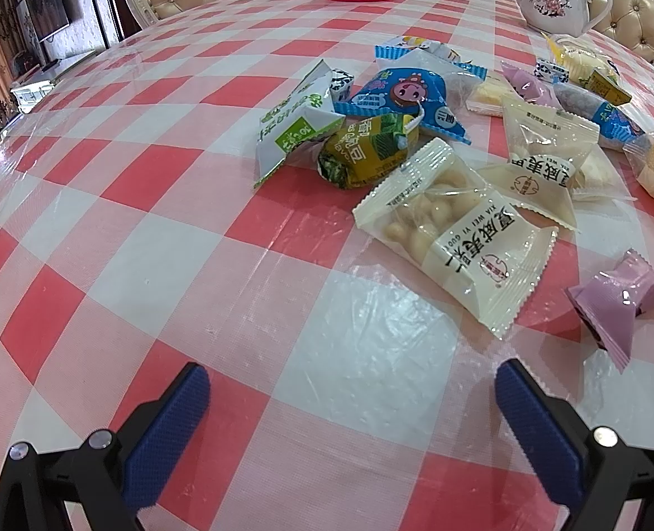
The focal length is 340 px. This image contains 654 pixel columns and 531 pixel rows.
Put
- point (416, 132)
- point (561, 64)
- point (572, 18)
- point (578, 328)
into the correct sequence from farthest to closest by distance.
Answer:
point (572, 18) > point (561, 64) > point (416, 132) > point (578, 328)

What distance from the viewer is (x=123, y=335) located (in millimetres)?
129

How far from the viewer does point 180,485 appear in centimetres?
9.3

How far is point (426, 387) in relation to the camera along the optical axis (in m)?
0.110

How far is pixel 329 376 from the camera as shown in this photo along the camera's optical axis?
0.115m

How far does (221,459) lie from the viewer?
0.325ft

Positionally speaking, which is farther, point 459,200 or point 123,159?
point 123,159

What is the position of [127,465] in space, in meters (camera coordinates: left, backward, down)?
(0.047, -0.059, 0.045)

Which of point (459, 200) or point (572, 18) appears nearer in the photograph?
point (459, 200)

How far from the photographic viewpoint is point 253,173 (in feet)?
0.603

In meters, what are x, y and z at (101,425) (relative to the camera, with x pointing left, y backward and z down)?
(0.092, -0.105, 0.063)

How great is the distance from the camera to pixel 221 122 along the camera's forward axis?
22.4cm

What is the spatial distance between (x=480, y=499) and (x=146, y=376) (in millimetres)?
129

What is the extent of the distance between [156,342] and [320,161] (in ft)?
0.366

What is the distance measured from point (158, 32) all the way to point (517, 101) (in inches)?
26.37

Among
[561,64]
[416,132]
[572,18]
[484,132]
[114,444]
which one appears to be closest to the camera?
[114,444]

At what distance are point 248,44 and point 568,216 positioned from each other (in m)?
0.381

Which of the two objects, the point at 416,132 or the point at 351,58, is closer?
the point at 416,132

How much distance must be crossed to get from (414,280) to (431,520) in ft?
0.300

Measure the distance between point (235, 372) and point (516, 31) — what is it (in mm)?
584

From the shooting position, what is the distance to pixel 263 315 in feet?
0.432

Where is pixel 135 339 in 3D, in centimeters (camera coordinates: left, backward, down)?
(8.1, -12.8, 3.1)

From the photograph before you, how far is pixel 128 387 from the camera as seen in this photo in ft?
0.378
